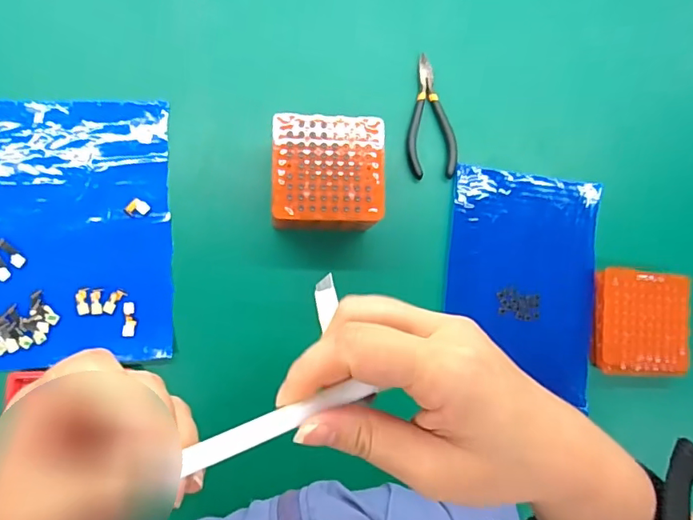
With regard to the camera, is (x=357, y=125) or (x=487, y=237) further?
(x=487, y=237)

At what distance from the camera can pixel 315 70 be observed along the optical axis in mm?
472

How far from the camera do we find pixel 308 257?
465mm

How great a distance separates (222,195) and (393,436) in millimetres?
322

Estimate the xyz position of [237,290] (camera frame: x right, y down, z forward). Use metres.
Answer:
(-0.098, 0.027, 0.455)

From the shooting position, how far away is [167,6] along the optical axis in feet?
1.50

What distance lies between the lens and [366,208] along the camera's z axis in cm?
40.6

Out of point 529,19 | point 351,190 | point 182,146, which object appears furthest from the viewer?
point 529,19

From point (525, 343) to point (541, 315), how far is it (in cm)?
3.1

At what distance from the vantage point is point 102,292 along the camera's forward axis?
0.43 m

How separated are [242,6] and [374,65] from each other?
0.13 m

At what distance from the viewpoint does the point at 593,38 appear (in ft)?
1.66

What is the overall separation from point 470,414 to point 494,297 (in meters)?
0.32

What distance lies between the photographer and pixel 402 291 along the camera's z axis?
18.22 inches

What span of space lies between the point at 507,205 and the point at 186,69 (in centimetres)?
32.4

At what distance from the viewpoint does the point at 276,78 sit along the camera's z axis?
1.516 feet

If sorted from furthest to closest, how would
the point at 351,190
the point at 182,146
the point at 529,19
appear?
the point at 529,19
the point at 182,146
the point at 351,190

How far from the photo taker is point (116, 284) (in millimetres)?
438

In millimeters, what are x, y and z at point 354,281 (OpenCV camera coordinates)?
(7, 19, 466)

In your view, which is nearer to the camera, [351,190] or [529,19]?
[351,190]

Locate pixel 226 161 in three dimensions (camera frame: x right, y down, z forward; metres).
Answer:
(-0.107, -0.088, 0.453)

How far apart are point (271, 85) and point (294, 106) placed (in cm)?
2.7
